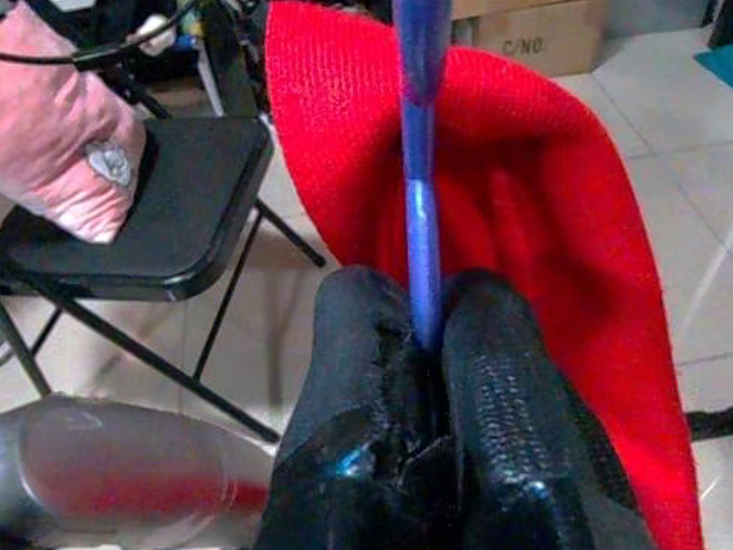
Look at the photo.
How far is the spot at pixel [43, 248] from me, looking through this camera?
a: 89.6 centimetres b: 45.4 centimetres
a

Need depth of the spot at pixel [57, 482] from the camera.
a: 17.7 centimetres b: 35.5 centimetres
b

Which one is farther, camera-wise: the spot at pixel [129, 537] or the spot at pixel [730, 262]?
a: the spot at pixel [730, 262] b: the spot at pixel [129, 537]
a

